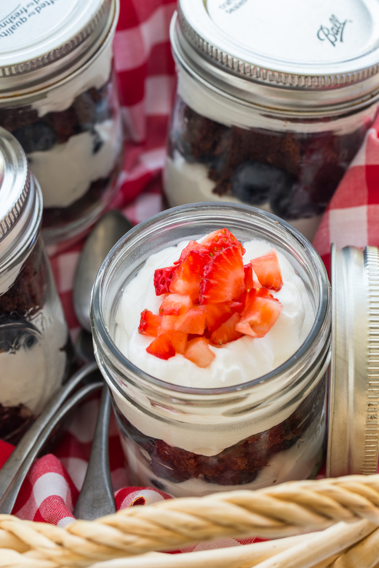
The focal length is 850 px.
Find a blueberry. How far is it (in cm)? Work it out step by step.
Position in the image: (258, 182)
Endpoints: (232, 183), (288, 181)
Size in the image = sqrt((288 - 232)^2 + (183 - 181)^2) = 56 px
Real size ≈ 2.3 cm
Distance = focal length * real size / size in the image = 850 * 2.3 / 56 = 34.9 cm
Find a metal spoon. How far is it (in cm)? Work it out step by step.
Position in the image: (82, 289)
Endpoints: (96, 517), (105, 214)
Size in the image = sqrt((105 - 96)^2 + (517 - 214)^2) = 303 px
Real size ≈ 14.2 cm
Distance = focal length * real size / size in the image = 850 * 14.2 / 303 = 39.8 cm
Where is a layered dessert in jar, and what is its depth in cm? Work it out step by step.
Position in the image: (215, 365)
Endpoints: (197, 204), (229, 488)
Size in the image = sqrt((229 - 197)^2 + (488 - 204)^2) = 286 px
Real size ≈ 9.5 cm
Distance = focal length * real size / size in the image = 850 * 9.5 / 286 = 28.2 cm
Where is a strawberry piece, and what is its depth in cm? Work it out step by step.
Position in the image: (223, 277)
Endpoints: (210, 303), (238, 246)
Size in the image = sqrt((238 - 210)^2 + (303 - 246)^2) = 64 px
Real size ≈ 2.1 cm
Distance = focal length * real size / size in the image = 850 * 2.1 / 64 = 27.9 cm
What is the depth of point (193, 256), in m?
0.284
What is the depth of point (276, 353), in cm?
28.0
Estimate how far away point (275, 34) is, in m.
0.340
